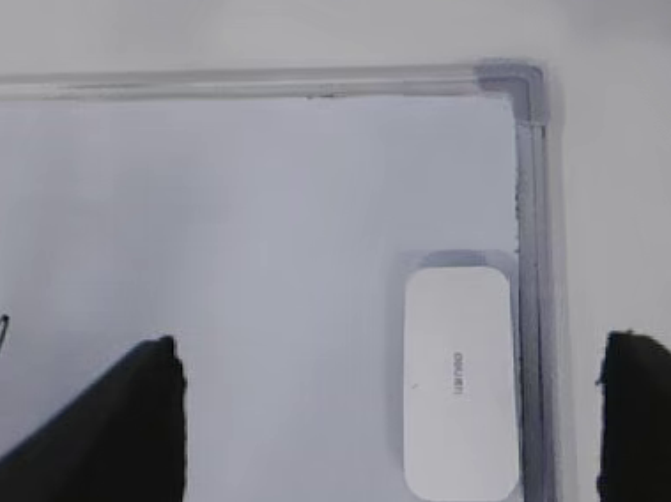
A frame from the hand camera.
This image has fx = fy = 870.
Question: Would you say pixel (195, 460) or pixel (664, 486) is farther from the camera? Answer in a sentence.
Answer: That would be pixel (195, 460).

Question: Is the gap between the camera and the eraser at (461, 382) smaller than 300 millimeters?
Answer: No.

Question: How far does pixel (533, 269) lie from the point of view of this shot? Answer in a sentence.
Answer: I'd say 530 millimeters.

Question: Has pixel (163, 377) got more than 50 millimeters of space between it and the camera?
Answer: Yes.

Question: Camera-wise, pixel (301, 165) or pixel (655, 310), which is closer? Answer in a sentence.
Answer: The closer one is pixel (655, 310).

